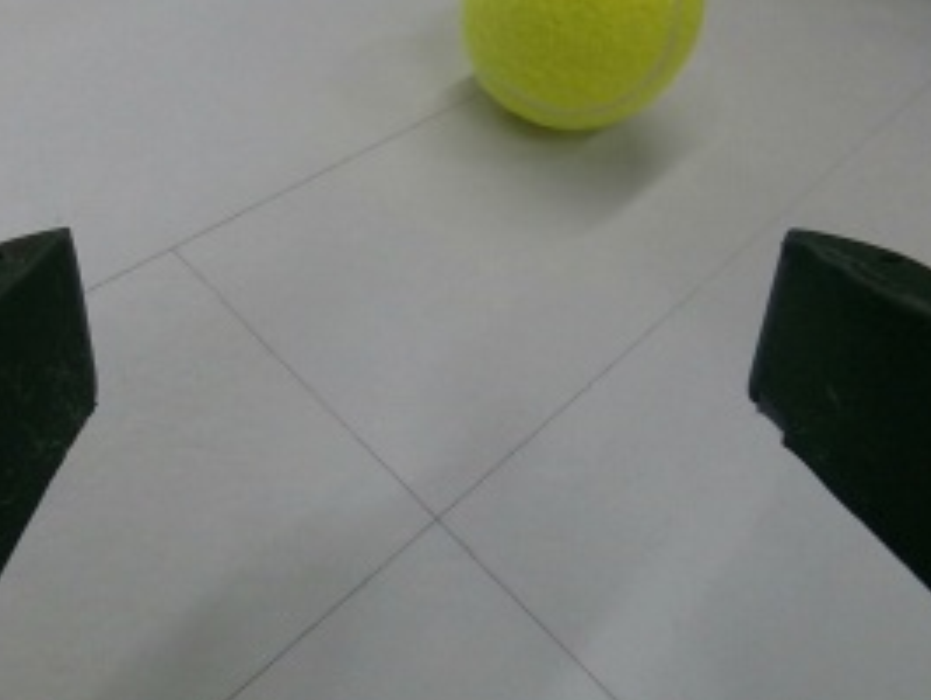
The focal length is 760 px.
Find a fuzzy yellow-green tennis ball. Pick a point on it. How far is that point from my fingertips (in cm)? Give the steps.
Where the fingertips would meet: at (407, 299), depth ≈ 10.8 cm
Fuzzy yellow-green tennis ball: at (582, 5), depth ≈ 18.7 cm
Forward = object depth - fingertip depth = 18.7 - 10.8 = 7.9 cm
Right of the fingertips ≈ 4.7 cm
Down from the fingertips ≈ -7.6 cm
Distance = √(forward² + right² + down²) = √(7.9² + 4.7² + (-7.6)²) = 11.9 cm
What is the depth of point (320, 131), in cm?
22.1
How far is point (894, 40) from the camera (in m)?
0.295
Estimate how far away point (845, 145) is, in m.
0.247
